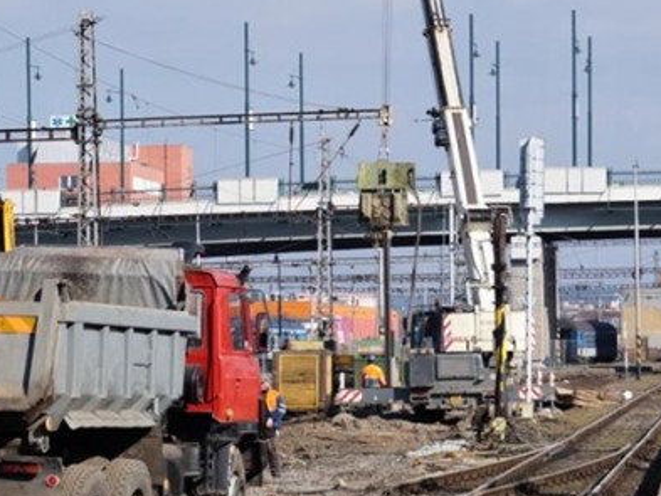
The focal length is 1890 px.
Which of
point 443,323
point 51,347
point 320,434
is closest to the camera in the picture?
point 51,347

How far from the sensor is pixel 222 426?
754 inches

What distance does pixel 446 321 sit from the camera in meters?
52.3

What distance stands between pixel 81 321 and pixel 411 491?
13.1m

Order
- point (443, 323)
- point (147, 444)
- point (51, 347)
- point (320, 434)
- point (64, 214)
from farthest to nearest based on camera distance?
point (64, 214) → point (443, 323) → point (320, 434) → point (147, 444) → point (51, 347)

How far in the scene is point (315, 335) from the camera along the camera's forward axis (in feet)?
233

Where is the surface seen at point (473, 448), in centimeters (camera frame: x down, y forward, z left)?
(418, 3942, -298)

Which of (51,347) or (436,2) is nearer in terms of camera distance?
(51,347)

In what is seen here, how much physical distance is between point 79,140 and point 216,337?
94.6 feet

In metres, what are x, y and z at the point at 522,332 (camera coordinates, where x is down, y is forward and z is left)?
(2.38, 53.62, -5.43)

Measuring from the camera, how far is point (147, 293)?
18.0 m

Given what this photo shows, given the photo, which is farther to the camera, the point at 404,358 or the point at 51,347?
the point at 404,358

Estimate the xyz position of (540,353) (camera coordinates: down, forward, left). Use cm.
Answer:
(399, 7117, -790)

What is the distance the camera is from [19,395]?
14.7 m

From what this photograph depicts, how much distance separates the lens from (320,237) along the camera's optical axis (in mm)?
68783

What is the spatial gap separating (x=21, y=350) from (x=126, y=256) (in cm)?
350

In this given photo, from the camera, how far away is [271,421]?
21452 mm

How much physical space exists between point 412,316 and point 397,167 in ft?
27.9

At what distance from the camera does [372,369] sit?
53.3m

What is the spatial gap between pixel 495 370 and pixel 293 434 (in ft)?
17.8

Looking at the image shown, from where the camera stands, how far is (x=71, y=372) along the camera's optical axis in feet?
49.6

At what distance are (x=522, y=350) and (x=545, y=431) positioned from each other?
8.77 metres

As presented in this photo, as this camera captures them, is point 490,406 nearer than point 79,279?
No
